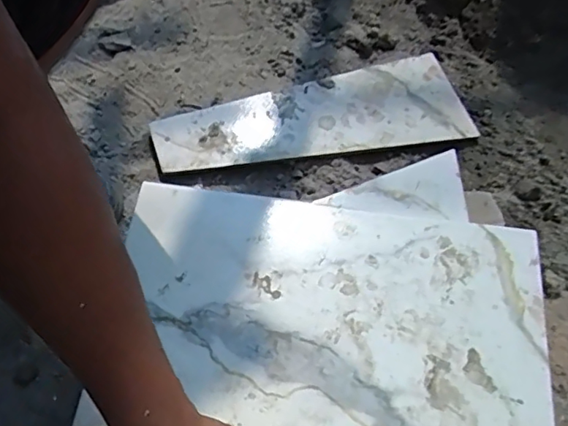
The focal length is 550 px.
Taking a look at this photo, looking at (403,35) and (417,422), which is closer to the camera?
(417,422)

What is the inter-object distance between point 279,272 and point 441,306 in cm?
15.3

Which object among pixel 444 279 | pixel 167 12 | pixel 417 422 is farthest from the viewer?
pixel 167 12

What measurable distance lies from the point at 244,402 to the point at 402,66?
522mm

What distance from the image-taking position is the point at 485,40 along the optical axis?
85.8 centimetres

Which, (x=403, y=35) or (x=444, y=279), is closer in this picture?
(x=444, y=279)

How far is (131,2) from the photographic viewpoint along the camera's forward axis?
83.8 centimetres

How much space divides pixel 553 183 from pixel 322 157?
287 mm

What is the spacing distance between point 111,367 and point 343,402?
23.2 centimetres

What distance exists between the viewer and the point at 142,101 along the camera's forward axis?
76.0 centimetres

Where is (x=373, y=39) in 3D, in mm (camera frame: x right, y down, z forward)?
(131, -260, 860)

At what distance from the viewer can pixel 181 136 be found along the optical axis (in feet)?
2.301

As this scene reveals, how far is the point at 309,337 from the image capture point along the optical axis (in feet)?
1.646

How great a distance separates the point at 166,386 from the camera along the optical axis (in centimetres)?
34.3

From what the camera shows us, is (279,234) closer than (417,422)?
No

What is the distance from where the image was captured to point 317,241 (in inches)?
21.80

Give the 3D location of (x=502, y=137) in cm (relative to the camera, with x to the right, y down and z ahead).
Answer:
(28.1, -9.7, 75.4)

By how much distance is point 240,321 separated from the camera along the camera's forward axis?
50.8cm

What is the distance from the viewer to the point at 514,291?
21.26 inches

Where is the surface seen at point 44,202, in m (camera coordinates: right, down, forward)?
(-0.127, -0.006, 0.282)

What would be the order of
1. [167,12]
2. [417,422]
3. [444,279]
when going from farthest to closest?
[167,12], [444,279], [417,422]

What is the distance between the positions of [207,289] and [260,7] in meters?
0.516

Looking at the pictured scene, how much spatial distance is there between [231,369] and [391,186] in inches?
10.11
